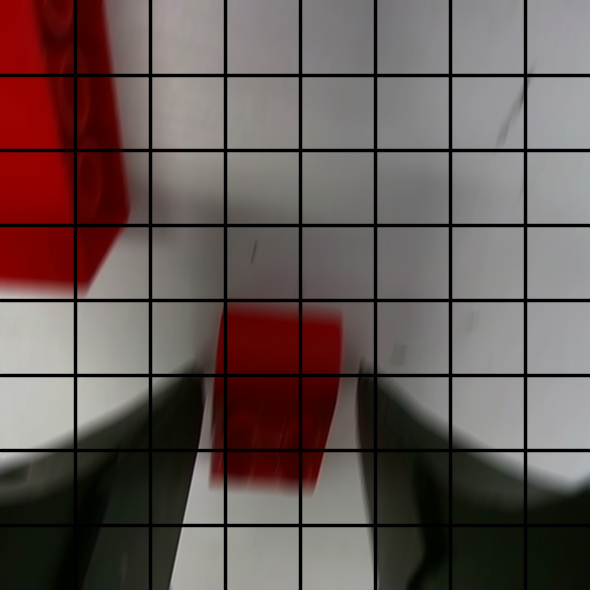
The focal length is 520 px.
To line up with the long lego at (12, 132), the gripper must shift left.
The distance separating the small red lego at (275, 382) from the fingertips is 21 millimetres.
